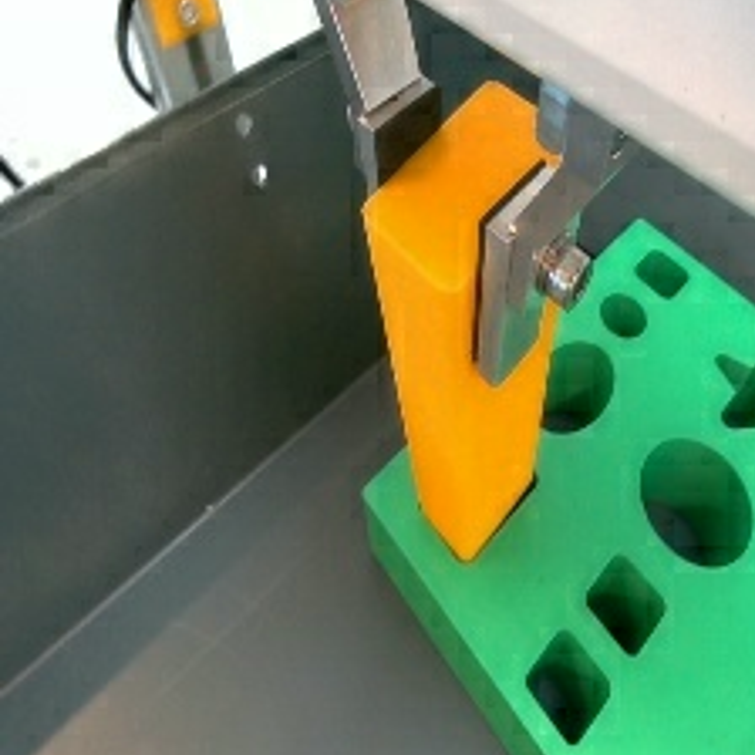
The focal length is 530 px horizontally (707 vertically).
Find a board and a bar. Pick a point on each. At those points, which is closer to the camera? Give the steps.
Board: pixel (672, 557), depth ≈ 24.0 cm
Bar: pixel (460, 321), depth ≈ 12.3 cm
Depths: 12.3 < 24.0
Closer to the camera: bar
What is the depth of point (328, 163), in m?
0.282
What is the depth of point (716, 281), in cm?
31.6
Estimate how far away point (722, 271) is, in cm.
34.5
